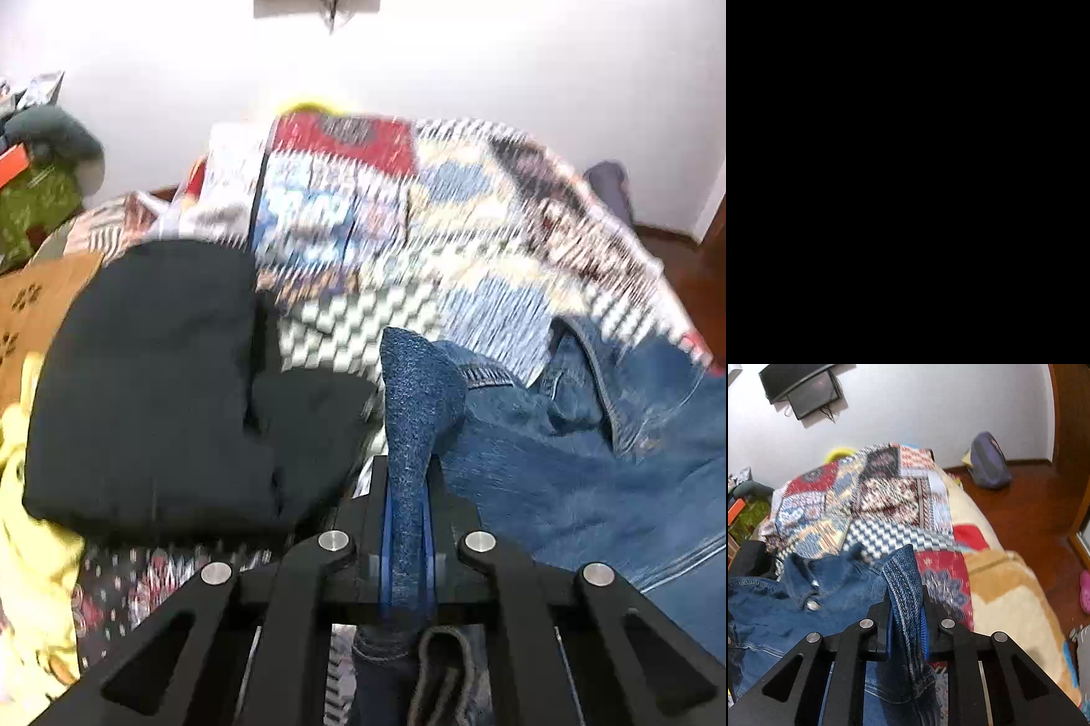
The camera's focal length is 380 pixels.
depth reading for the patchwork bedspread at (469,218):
48.0 centimeters
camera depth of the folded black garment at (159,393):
22.0 centimeters
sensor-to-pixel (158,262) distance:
28.6 centimeters
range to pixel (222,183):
44.8 centimeters
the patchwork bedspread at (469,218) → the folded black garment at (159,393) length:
43.5 centimeters
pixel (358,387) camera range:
26.0 centimeters
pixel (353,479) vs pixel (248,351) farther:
pixel (248,351)
